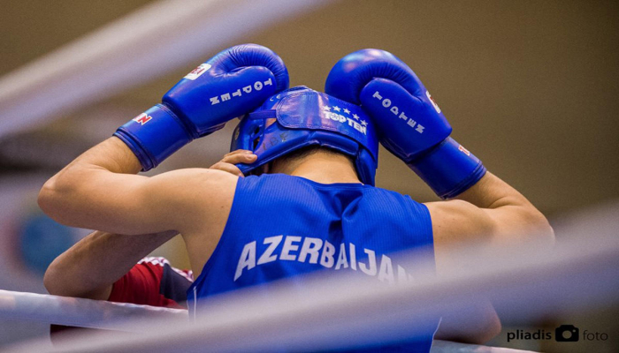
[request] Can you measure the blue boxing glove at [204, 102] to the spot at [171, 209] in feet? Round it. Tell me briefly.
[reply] 1 foot
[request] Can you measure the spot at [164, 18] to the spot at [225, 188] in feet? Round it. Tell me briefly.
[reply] 1 foot
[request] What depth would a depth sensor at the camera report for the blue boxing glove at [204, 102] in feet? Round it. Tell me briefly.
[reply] 5 feet.
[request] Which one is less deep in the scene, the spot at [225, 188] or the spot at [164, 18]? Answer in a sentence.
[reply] The spot at [164, 18] is closest.
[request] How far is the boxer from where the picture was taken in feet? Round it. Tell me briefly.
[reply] Roughly 5 feet.
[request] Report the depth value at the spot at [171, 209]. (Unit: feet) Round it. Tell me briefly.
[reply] About 4 feet.
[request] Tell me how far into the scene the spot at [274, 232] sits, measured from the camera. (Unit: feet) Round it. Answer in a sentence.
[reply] That's 4 feet.
